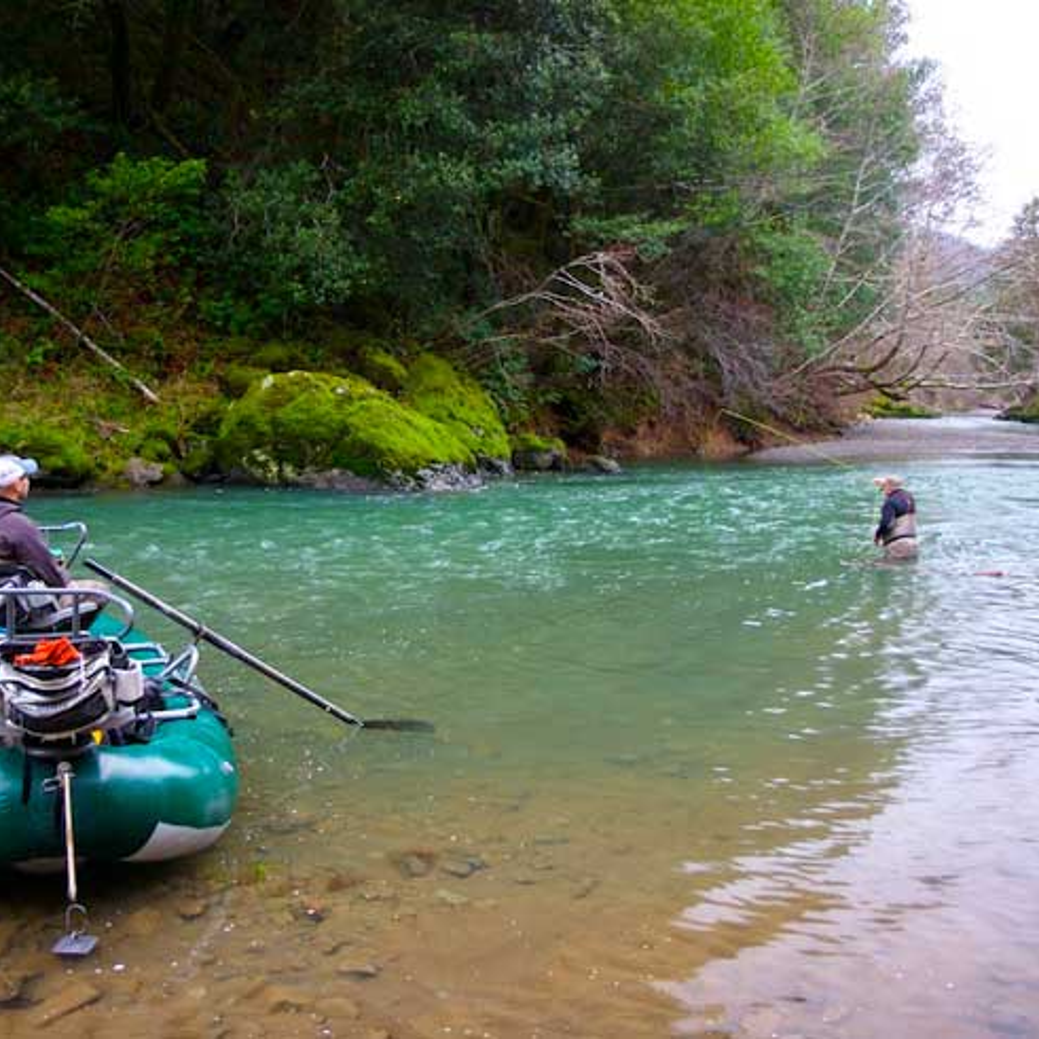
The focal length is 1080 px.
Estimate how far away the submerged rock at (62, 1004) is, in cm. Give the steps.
Opposite edges: (31, 1023), (100, 989)
True size ≈ 25.7 cm
Size in pixels = sqrt((100 - 31)^2 + (1023 - 989)^2) = 77 px
Depth = focal length * true size / size in pixels = 1080 * 25.7 / 77 = 360.5 cm
